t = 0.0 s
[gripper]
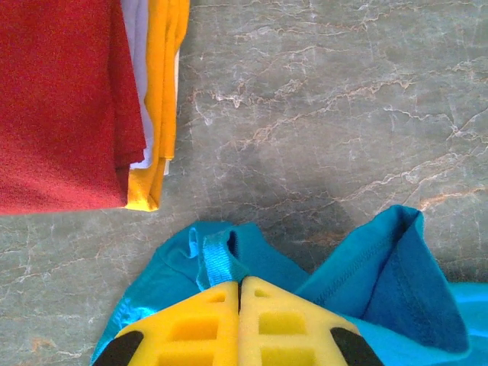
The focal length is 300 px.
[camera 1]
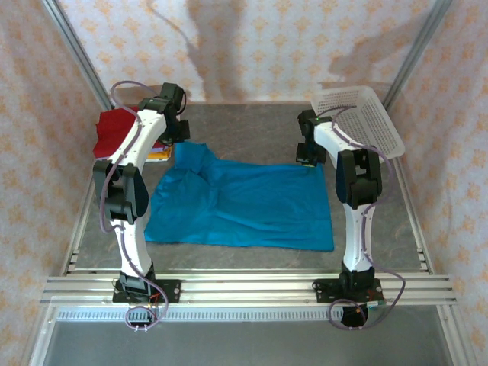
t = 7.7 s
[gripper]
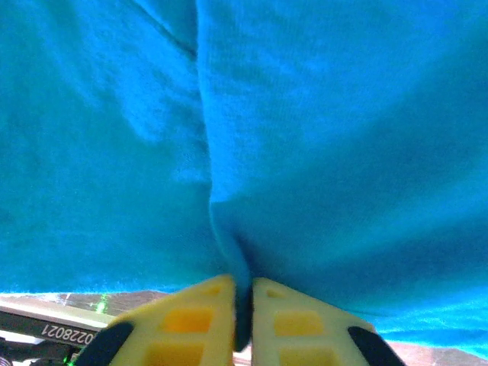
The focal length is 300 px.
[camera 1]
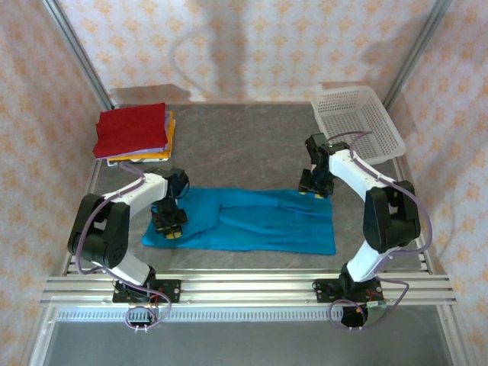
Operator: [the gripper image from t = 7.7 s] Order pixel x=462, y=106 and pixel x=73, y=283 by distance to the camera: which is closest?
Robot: Pixel x=462, y=106.
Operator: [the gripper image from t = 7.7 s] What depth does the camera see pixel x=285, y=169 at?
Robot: 7.8 centimetres.
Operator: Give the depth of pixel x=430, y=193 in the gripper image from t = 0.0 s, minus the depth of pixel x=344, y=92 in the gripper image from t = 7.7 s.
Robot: 16.0 centimetres.
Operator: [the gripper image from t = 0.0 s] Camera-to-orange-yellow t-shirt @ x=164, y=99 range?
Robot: 18.5 centimetres.
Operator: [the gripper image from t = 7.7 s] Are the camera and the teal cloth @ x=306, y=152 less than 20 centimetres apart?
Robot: Yep.
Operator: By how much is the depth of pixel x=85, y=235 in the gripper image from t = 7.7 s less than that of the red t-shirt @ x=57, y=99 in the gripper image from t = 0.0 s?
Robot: 2.2 centimetres.
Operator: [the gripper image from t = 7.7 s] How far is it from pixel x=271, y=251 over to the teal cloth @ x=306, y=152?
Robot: 3.2 centimetres.
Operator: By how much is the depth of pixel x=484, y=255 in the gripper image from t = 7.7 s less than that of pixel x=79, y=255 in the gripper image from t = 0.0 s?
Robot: 14.9 centimetres.
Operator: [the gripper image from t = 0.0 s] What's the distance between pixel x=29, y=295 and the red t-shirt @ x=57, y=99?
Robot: 19.5 centimetres.
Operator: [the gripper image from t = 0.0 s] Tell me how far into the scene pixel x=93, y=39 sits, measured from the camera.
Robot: 11.7 centimetres.
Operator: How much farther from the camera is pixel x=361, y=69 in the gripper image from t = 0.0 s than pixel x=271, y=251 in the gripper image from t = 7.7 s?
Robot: 13.0 centimetres.
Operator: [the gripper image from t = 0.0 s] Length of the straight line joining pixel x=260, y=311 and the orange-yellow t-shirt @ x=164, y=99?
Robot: 15.0 centimetres.
